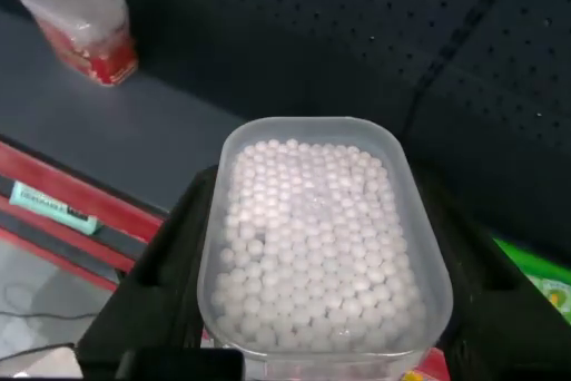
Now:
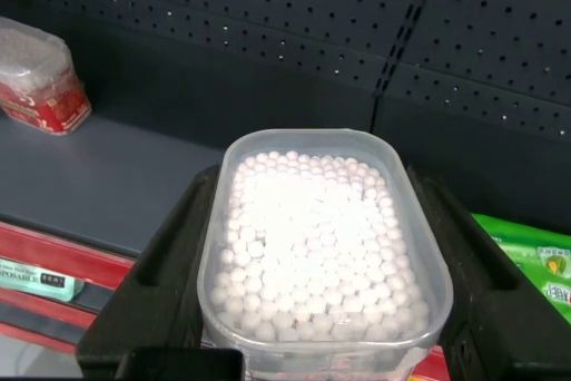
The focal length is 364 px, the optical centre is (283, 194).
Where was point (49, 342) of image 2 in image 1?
[66, 264]
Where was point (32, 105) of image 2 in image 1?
[86, 56]
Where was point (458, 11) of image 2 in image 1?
[519, 23]
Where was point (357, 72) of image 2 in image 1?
[403, 66]
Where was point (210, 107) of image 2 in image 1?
[253, 80]
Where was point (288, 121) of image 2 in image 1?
[326, 106]
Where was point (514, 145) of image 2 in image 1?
[544, 165]
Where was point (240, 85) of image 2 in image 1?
[285, 60]
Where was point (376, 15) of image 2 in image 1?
[434, 13]
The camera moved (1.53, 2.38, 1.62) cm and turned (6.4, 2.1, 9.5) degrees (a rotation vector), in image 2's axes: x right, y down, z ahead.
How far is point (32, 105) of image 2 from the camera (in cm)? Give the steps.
Match in image 1: (86, 56)
Lens distortion: small
Corrected for the turn = (86, 56) rotated by (-6.4, -2.1, -9.5) degrees = (58, 133)
Shift in y = 133 - 105 = 28 px
Pixels from centre = 133 - 194 = -61 px
Depth = (focal length * move down - pixels from centre * move ahead) / shift = (364 * 2.38 - (-61) * 1.62) / 28 = (866.32 - (-98.82)) / 28 = 965.14 / 28 = 34.5 cm
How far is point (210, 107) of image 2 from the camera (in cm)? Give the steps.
Match in image 1: (253, 80)
Lens distortion: small
Corrected for the turn = (253, 80) rotated by (-6.4, -2.1, -9.5) degrees = (226, 130)
Shift in y = 130 - 107 = 23 px
Pixels from centre = 130 - 194 = -64 px
Depth = (focal length * move down - pixels from centre * move ahead) / shift = (364 * 2.38 - (-64) * 1.62) / 23 = (866.32 - (-103.68)) / 23 = 970 / 23 = 42.2 cm
